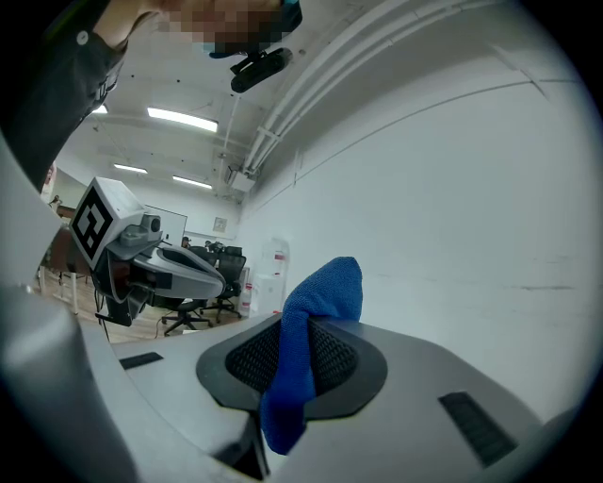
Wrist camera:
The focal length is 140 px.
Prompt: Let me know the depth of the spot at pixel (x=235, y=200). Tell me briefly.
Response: It's about 5.59m away.

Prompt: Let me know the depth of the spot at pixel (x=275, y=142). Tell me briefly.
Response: It's about 1.99m away.

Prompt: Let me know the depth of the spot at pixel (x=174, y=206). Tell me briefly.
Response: It's about 4.16m away.

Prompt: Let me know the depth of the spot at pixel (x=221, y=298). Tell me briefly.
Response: It's about 1.96m away.

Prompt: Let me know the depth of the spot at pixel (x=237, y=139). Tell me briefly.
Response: It's about 2.85m away.

